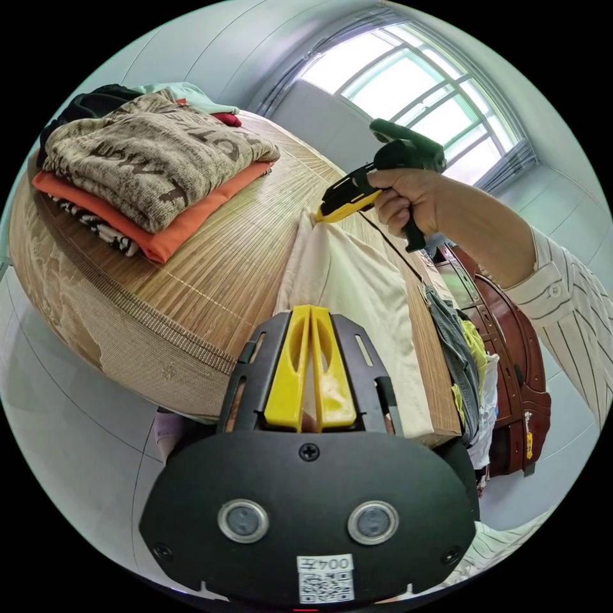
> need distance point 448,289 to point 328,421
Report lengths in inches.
81.4 in
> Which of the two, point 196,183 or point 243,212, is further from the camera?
point 243,212
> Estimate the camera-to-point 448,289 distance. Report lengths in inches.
59.8 in
